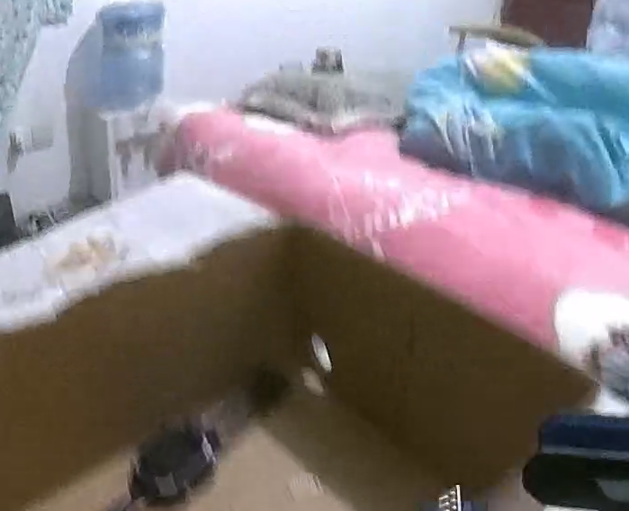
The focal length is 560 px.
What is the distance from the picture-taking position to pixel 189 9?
6.528 ft

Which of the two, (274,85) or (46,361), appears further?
(274,85)

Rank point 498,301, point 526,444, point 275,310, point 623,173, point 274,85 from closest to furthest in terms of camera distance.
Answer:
1. point 526,444
2. point 275,310
3. point 498,301
4. point 623,173
5. point 274,85

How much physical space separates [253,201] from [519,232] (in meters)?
0.322

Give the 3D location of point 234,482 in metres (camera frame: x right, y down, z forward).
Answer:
(-0.049, 0.124, 0.292)

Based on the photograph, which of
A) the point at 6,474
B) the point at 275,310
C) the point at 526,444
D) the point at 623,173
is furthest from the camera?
the point at 623,173

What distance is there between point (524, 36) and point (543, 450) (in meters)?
2.034

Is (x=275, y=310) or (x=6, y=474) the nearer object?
(x=6, y=474)

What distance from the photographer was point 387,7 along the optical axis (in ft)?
8.115

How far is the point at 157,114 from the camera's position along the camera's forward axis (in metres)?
1.912

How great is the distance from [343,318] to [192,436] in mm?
114

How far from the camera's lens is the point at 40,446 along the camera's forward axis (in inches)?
10.64

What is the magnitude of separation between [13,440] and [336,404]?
0.671ft

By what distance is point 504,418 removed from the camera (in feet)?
0.796

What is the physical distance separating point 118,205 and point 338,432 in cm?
49.3

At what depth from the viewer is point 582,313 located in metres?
0.399

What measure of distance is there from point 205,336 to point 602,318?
11.74 inches

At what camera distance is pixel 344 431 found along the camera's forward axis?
12.97 inches

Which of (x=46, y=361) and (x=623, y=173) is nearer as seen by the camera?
(x=46, y=361)

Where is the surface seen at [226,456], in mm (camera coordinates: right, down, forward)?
(-56, 115, 310)

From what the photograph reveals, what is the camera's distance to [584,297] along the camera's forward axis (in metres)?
0.417

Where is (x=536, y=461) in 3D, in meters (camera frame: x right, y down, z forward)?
(0.057, 0.053, 0.127)

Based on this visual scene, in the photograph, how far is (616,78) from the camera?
0.708 metres
